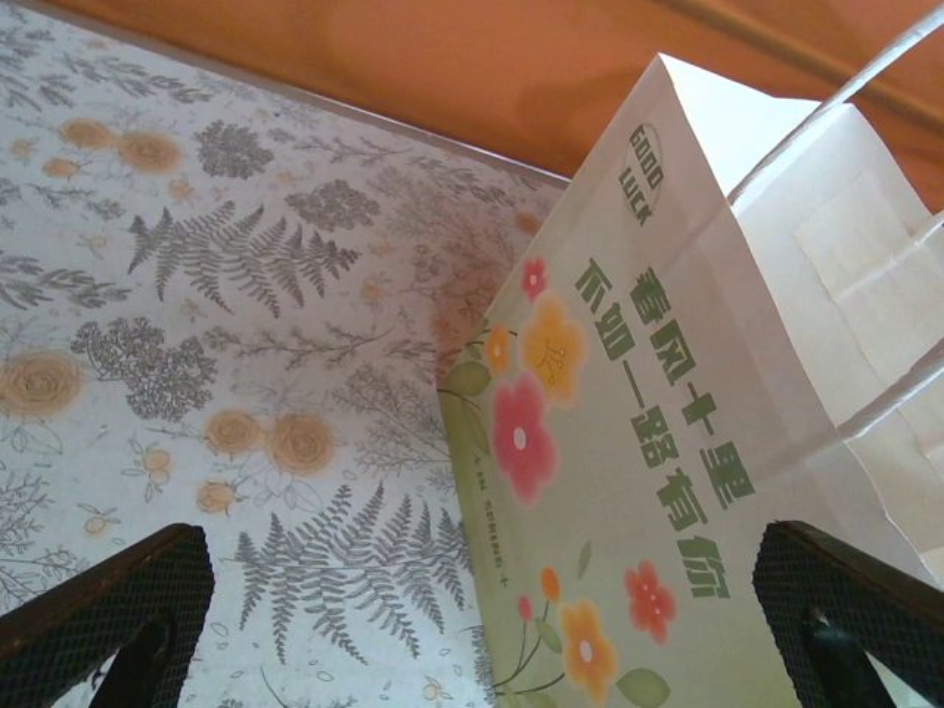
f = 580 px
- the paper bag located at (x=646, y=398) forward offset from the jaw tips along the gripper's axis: 11.5 centimetres
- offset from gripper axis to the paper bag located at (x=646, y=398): right 6.2 centimetres and down 3.9 centimetres
